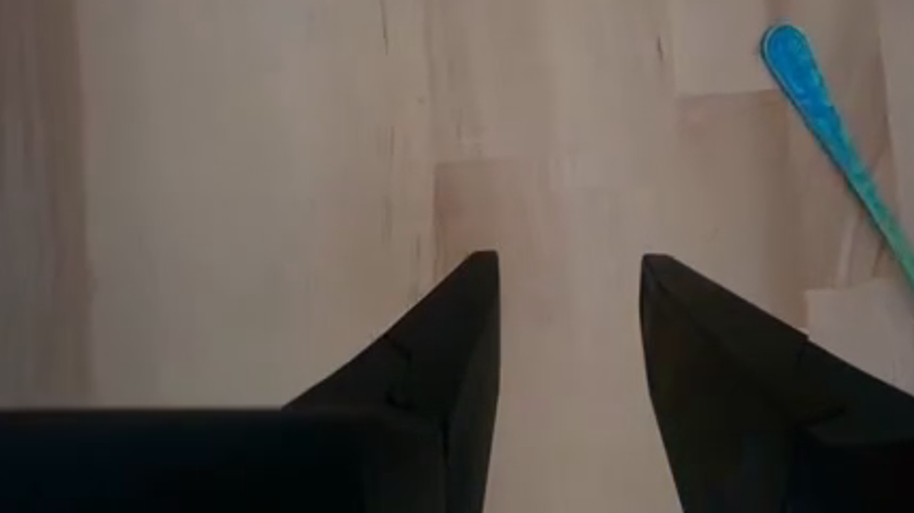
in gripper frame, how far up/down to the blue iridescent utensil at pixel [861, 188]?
Down 43 mm
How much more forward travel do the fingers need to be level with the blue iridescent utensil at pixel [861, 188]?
157 mm
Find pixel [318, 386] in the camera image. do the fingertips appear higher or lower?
Higher
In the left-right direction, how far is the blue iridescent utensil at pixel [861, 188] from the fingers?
Right 122 mm
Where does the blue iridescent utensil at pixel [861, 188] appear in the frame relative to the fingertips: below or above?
Above
